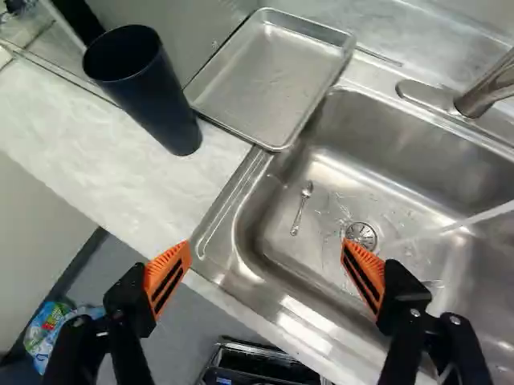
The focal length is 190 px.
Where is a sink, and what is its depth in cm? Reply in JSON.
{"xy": [385, 160], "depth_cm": 45.8}
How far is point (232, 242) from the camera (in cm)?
29.9
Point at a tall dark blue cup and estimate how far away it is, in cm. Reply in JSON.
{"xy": [150, 91], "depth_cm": 20.7}
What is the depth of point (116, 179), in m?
0.340
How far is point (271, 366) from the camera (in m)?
0.894
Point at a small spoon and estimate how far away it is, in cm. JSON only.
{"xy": [302, 208], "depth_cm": 51.1}
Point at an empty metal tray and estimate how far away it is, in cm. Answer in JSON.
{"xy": [262, 81], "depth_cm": 38.1}
